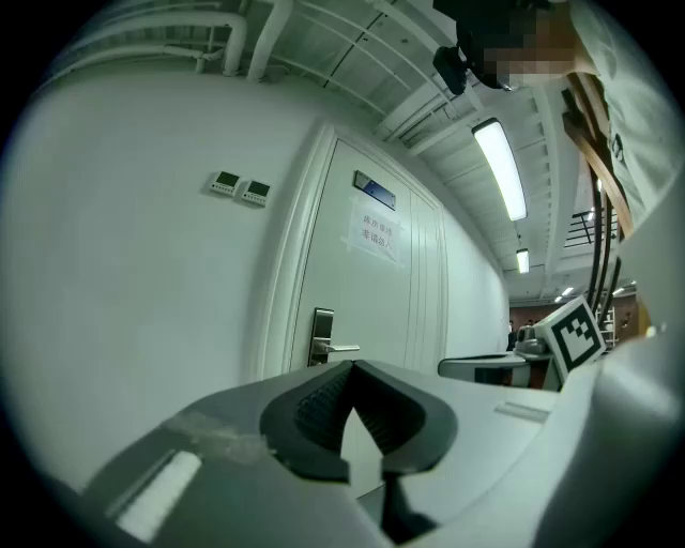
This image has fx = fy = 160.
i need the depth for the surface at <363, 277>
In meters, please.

I'd estimate 0.659 m.

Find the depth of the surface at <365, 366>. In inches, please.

Close to 3.6 in.

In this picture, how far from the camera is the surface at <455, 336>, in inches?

The camera is 39.4 in from the surface at <455, 336>.

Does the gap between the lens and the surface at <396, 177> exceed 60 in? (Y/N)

N

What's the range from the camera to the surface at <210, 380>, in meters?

Looks like 0.327 m.

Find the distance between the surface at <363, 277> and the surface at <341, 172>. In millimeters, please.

~491 mm

